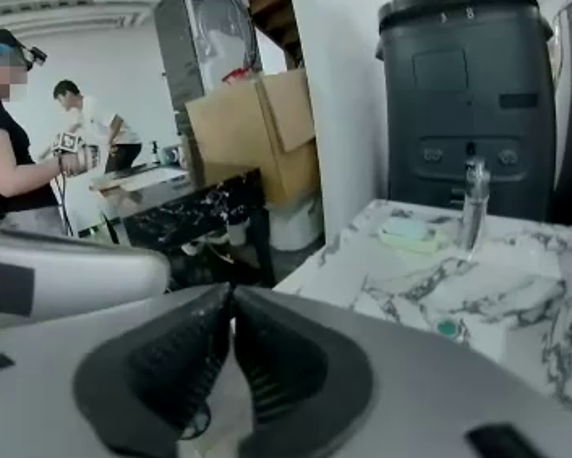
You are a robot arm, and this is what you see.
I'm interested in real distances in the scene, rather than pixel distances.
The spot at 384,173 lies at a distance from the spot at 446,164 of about 0.49m.
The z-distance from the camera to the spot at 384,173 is 1.19m.
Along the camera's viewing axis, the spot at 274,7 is 1.78m out.
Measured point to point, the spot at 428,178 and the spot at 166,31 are 1.79m apart.
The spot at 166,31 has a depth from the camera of 1.18m.
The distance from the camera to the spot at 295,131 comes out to 0.79m.
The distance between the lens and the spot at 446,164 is 0.71m.
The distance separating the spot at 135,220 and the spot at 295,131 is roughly 0.58m.
